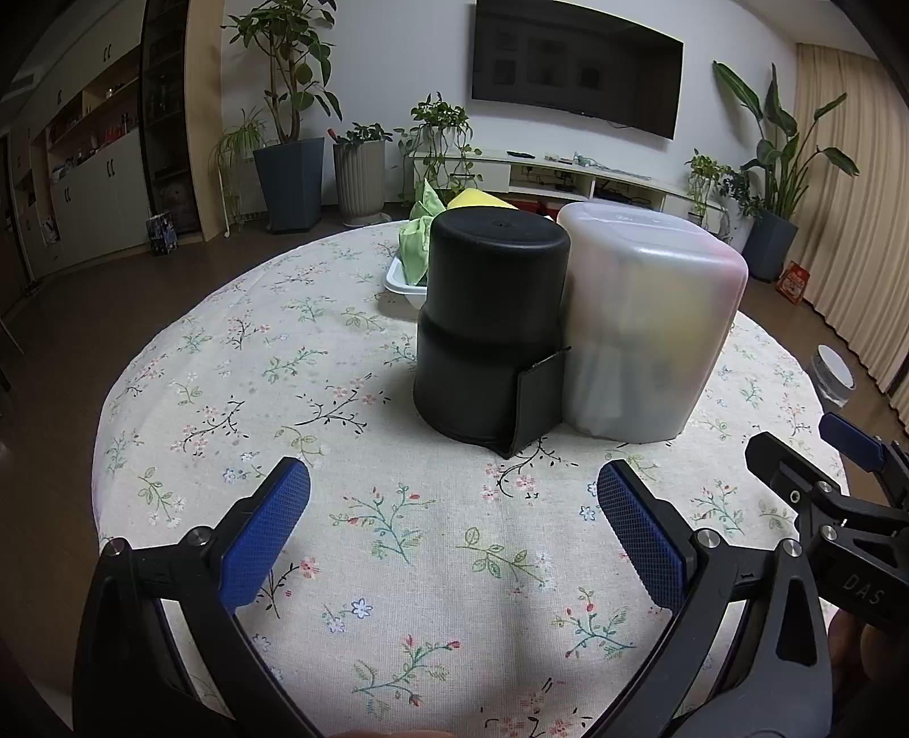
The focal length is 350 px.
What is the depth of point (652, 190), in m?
1.66
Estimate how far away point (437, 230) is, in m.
0.15
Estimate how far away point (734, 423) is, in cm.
21.0
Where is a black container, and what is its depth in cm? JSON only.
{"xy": [490, 357], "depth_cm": 16.6}
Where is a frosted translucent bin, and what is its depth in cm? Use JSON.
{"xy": [654, 290], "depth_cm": 14.3}
